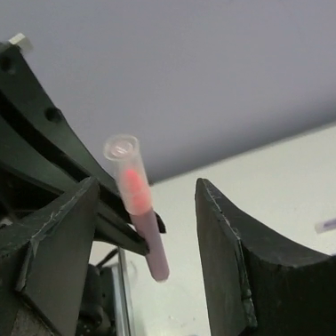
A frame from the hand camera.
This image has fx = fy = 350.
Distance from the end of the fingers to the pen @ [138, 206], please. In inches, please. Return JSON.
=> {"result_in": 0.5}
